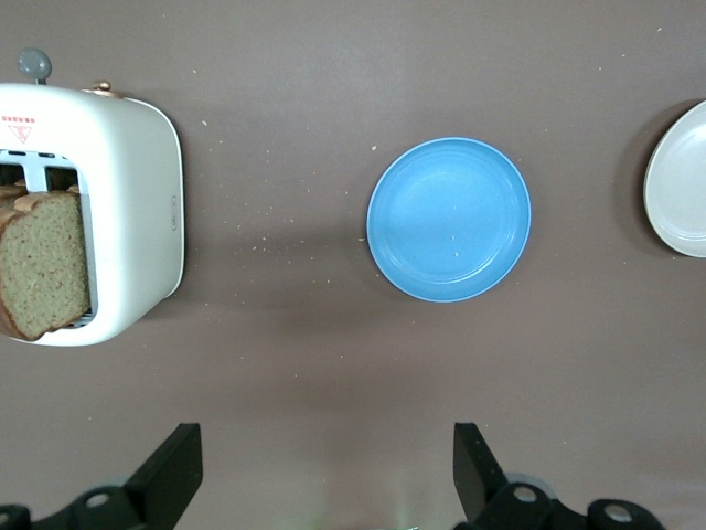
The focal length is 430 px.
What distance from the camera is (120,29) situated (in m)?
0.455

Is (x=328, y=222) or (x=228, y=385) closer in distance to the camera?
(x=328, y=222)

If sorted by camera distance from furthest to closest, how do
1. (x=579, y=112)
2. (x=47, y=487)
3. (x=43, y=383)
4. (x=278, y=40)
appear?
(x=47, y=487) > (x=43, y=383) > (x=579, y=112) > (x=278, y=40)

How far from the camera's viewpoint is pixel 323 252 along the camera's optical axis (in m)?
0.536

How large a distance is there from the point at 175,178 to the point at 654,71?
1.852ft

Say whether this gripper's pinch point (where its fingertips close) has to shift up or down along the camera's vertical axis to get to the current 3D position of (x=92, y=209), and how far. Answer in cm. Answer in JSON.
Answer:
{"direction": "up", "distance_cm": 11.2}

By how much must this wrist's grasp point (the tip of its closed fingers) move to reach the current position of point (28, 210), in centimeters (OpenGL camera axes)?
(-23.2, 10.6, -14.8)

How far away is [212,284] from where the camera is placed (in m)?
0.539

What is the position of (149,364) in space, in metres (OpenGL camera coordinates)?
(-0.276, -0.127, -0.566)

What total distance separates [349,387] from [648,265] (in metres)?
0.432

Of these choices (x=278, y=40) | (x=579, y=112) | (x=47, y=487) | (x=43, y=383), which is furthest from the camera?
(x=47, y=487)

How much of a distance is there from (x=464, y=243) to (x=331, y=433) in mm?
326

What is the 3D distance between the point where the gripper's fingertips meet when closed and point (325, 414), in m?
0.461

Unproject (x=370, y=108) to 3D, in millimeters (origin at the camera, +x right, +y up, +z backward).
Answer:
(15, 185, -491)

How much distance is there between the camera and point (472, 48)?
1.571 feet

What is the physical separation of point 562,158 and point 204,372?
0.534 metres

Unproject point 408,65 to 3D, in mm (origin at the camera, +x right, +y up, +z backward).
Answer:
(59, 230, -480)

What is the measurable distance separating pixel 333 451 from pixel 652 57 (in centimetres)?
64.6

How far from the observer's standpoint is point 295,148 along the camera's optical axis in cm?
49.9

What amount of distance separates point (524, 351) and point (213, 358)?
424 mm

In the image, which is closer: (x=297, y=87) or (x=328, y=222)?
(x=297, y=87)

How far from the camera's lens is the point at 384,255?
0.525m

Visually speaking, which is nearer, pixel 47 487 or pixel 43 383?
pixel 43 383

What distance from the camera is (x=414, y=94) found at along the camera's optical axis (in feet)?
1.605

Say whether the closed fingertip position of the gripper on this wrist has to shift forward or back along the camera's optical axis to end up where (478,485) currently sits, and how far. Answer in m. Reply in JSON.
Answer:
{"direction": "back", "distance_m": 0.046}

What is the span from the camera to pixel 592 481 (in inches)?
26.00

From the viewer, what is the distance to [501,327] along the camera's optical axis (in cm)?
57.8
